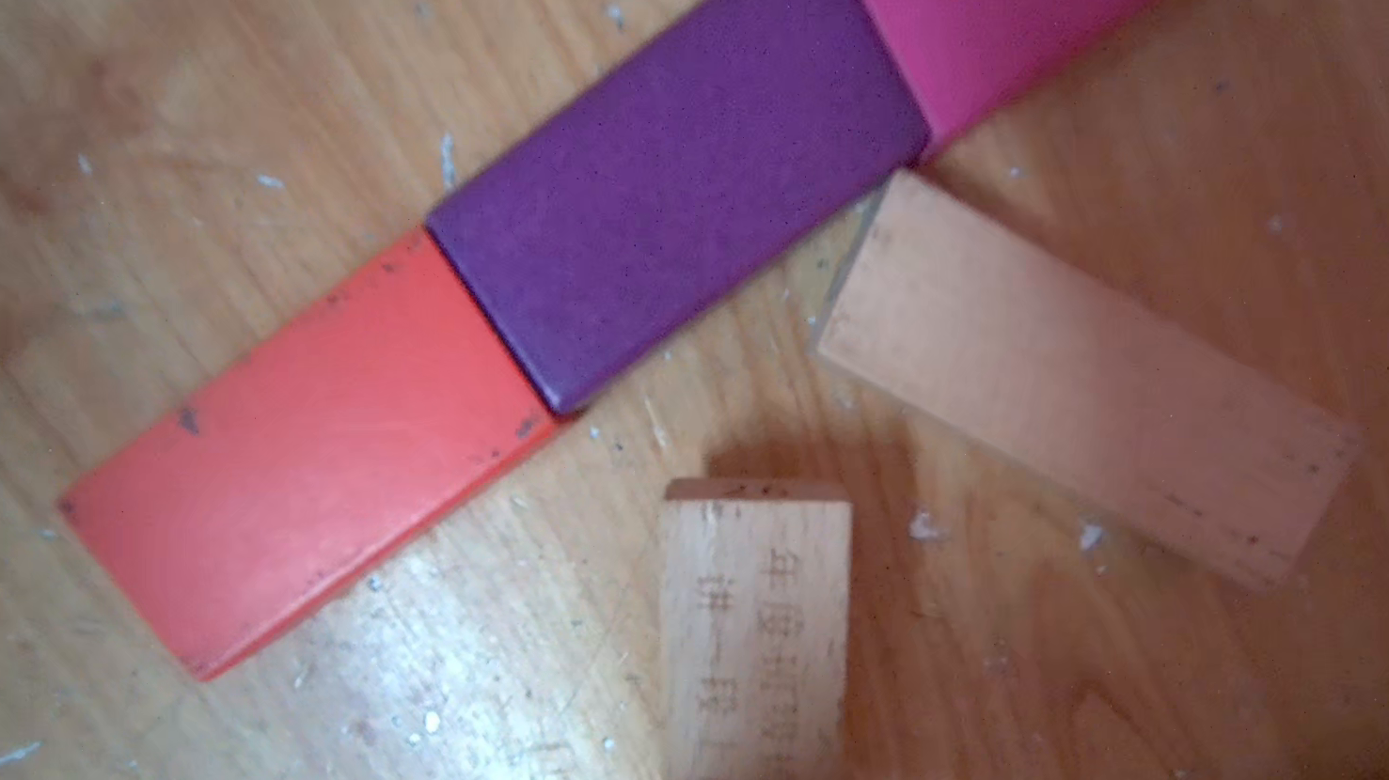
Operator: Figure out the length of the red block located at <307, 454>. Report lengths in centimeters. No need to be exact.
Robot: Approximately 6 centimeters.
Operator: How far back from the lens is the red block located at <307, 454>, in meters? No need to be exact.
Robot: Approximately 0.08 meters.
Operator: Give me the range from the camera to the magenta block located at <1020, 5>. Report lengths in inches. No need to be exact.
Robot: Approximately 3 inches.
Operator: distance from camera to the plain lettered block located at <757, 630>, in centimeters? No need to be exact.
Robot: Approximately 8 centimeters.
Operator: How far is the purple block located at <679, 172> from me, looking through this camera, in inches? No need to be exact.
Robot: Approximately 3 inches.
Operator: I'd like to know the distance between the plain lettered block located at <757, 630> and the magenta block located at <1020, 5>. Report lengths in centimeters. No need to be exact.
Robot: Approximately 8 centimeters.
